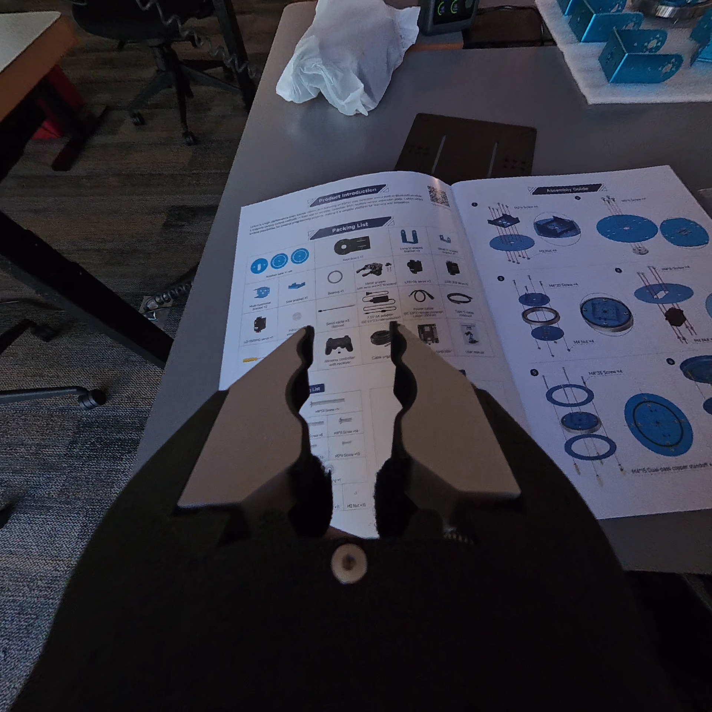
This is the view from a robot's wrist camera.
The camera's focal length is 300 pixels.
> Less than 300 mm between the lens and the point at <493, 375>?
Yep
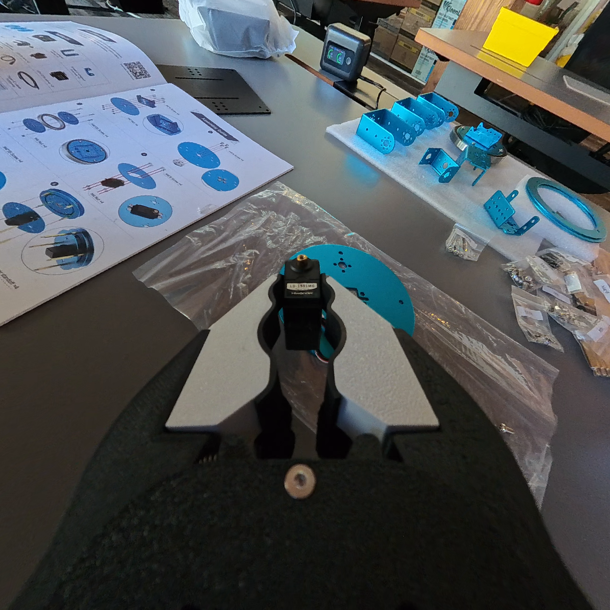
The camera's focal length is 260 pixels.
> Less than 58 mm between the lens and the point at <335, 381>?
Nope
